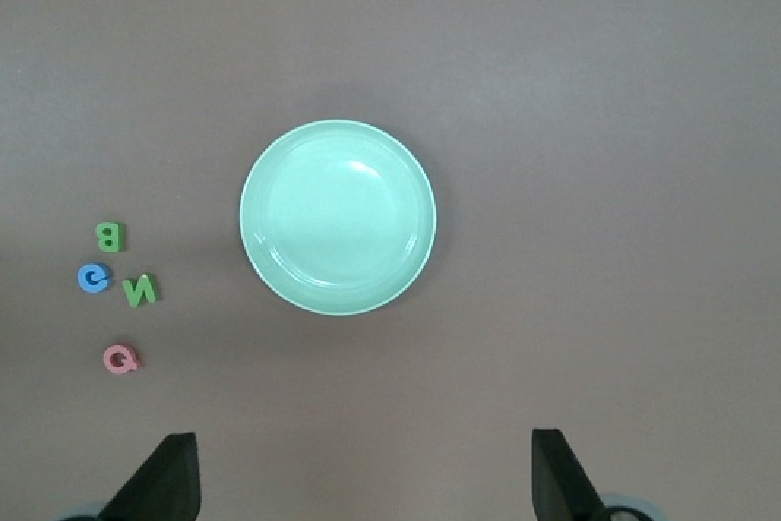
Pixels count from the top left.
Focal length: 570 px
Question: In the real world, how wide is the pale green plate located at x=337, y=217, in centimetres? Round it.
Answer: Something like 20 cm.

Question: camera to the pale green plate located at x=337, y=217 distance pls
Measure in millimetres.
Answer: Close to 592 mm.

